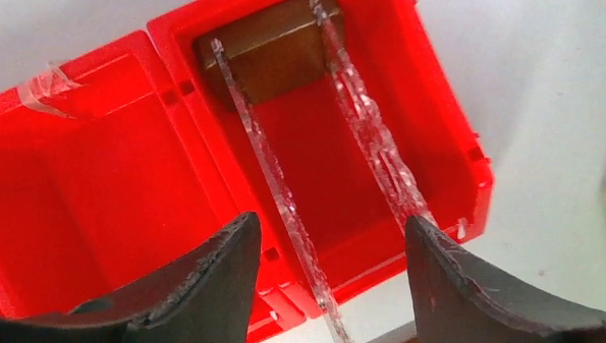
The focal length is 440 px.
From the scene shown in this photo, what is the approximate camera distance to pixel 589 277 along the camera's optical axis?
297mm

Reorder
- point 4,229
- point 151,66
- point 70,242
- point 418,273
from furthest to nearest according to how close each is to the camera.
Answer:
point 70,242 > point 4,229 > point 151,66 > point 418,273

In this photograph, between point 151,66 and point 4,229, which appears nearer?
point 151,66

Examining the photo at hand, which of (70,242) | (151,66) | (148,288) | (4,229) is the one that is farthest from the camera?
(70,242)

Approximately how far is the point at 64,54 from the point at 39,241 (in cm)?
12.0

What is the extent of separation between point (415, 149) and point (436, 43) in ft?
0.257

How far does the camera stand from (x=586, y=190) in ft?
0.963

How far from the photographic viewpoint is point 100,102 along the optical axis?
0.835 ft

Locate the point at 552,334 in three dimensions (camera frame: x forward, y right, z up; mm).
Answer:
(46, 27, -18)

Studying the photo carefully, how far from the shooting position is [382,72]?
256 millimetres

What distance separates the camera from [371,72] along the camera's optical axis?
271 mm

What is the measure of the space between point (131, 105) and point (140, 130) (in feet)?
0.054

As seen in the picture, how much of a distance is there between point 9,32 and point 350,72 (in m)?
0.228

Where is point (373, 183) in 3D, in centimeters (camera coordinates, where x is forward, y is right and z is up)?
(28.8, 4.7, -0.8)

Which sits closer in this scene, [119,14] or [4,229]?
[4,229]

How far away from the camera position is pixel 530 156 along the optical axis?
0.958 feet

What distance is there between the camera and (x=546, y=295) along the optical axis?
7.9 cm

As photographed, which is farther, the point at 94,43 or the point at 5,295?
the point at 94,43

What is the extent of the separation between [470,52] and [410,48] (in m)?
0.102

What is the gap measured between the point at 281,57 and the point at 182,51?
50mm

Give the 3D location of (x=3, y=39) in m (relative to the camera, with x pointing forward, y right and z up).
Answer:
(0.290, -0.189, 0.084)

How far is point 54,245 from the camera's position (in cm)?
26.0

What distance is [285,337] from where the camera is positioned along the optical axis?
0.299m
